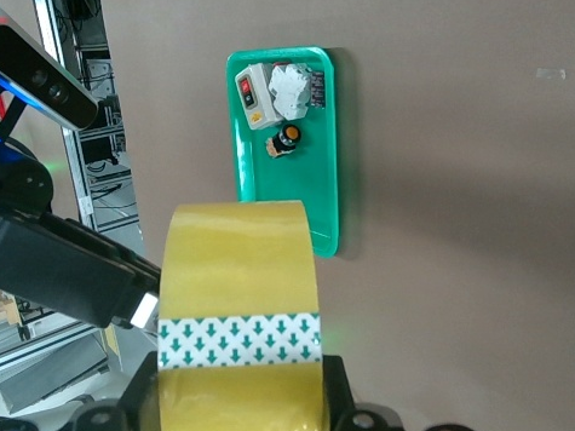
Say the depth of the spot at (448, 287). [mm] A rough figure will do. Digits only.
653

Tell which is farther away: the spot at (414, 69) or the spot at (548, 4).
spot at (414, 69)

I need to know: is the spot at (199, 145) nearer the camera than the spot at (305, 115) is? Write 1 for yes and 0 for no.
0

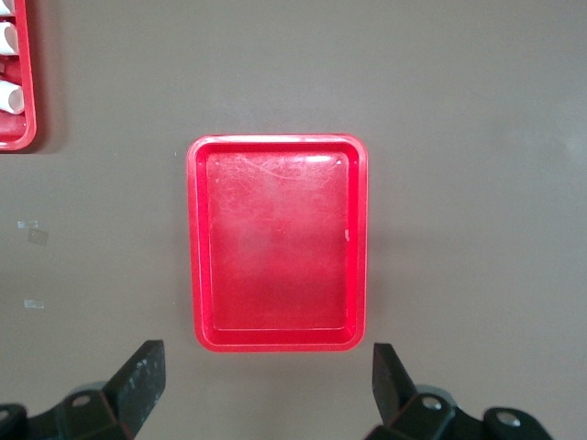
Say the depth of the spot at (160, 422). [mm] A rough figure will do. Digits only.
601

